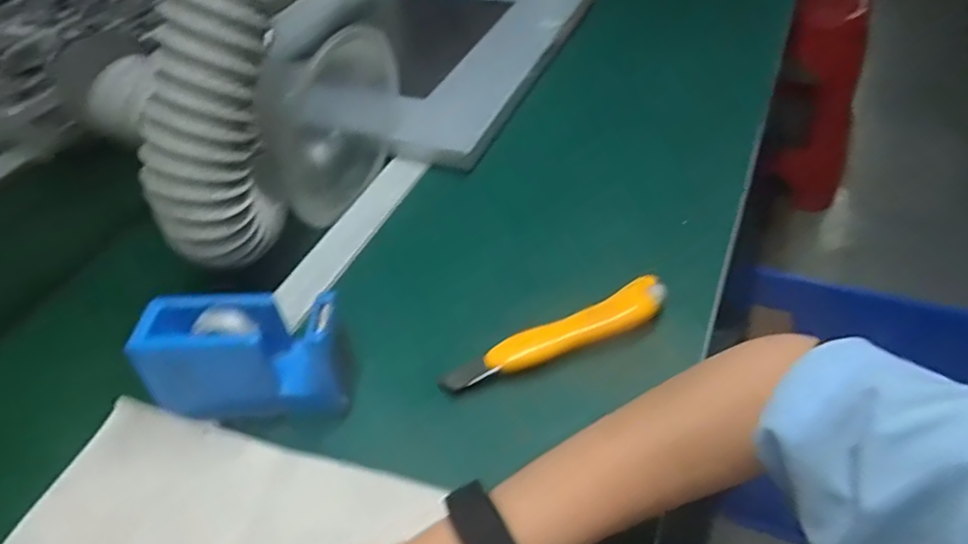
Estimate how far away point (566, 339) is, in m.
0.456
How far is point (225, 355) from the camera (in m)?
0.417
